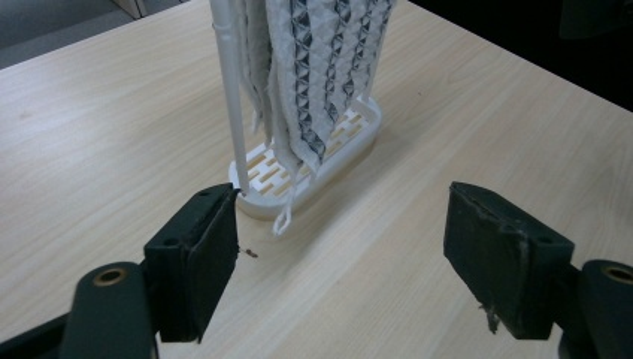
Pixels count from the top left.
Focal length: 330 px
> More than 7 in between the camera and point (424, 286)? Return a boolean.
true
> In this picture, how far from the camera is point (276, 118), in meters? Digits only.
0.183
